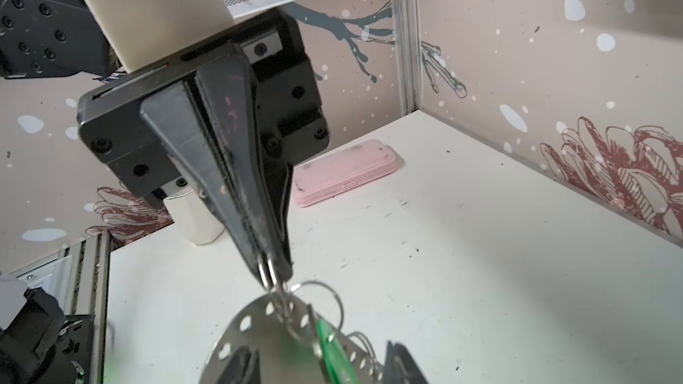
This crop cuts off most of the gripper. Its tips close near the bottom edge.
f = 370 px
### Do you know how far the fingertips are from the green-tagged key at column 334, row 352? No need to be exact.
About 2 centimetres straight-line.

